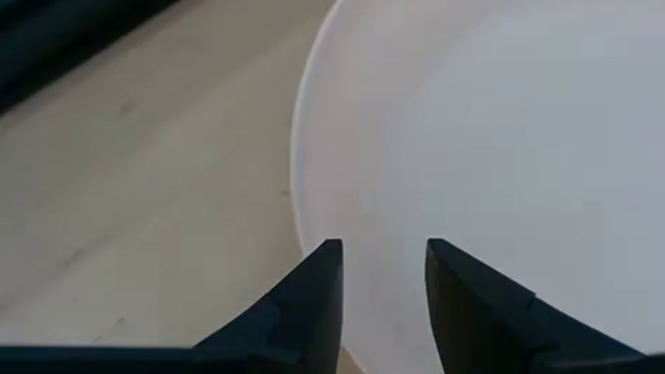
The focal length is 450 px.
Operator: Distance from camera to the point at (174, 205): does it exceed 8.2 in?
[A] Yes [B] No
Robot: [B]
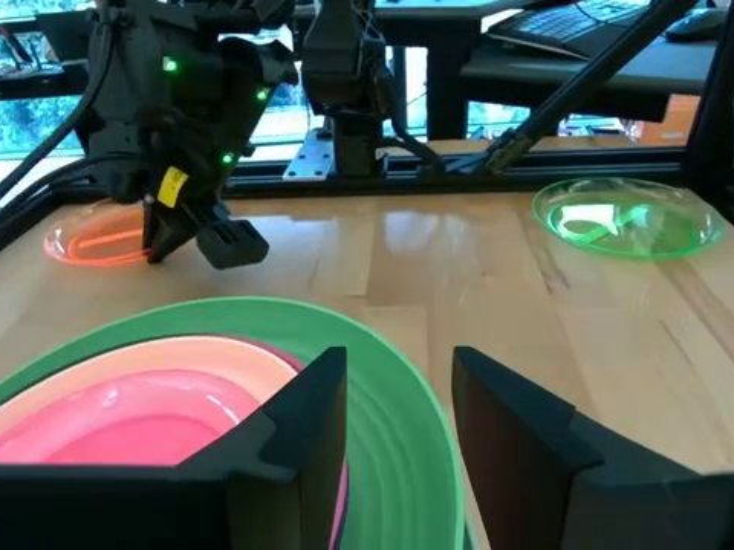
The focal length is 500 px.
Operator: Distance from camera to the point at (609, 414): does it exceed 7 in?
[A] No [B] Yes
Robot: [B]
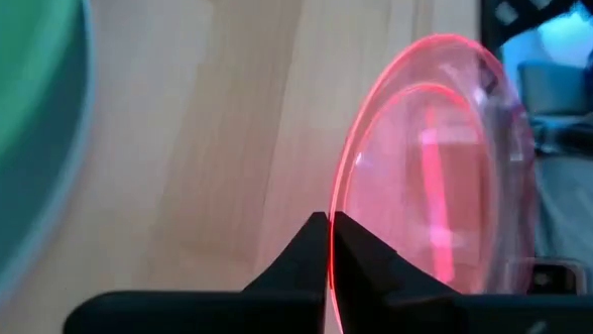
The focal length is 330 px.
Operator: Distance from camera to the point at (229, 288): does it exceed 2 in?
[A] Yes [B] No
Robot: [A]
